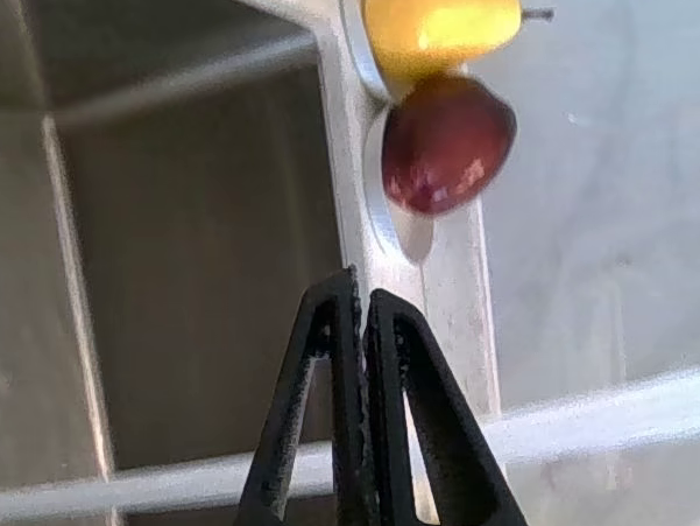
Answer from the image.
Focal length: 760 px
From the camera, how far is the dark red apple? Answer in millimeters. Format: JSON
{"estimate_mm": 473}

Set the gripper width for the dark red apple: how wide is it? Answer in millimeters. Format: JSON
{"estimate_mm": 90}

